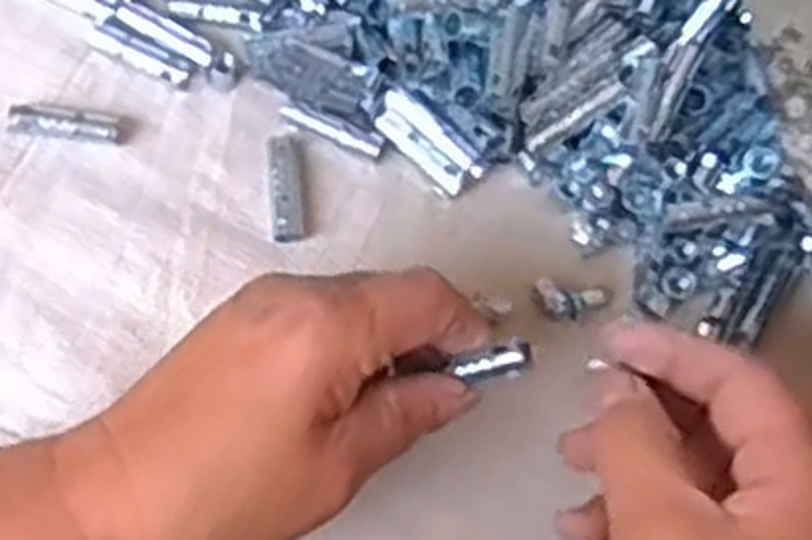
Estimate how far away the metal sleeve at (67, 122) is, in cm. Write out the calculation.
Endpoints: (7, 117), (128, 130)
True span ≈ 4.6 cm
Apparent span = √((128 - 7)² + (130 - 117)²) = 122 px
Focal length ≈ 1260 px
Depth = focal length × true span / apparent span = 1260 × 4.6 / 122 = 47.5 cm
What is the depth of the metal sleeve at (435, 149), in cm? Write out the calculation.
Endpoints: (384, 95), (474, 184)
True span ≈ 4.9 cm
Apparent span = √((474 - 384)² + (184 - 95)²) = 127 px
Depth = focal length × true span / apparent span = 1260 × 4.9 / 127 = 48.6 cm
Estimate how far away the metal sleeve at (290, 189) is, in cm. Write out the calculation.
Endpoints: (283, 133), (291, 243)
True span ≈ 4.2 cm
Apparent span = √((291 - 283)² + (243 - 133)²) = 110 px
Depth = focal length × true span / apparent span = 1260 × 4.2 / 110 = 48.1 cm
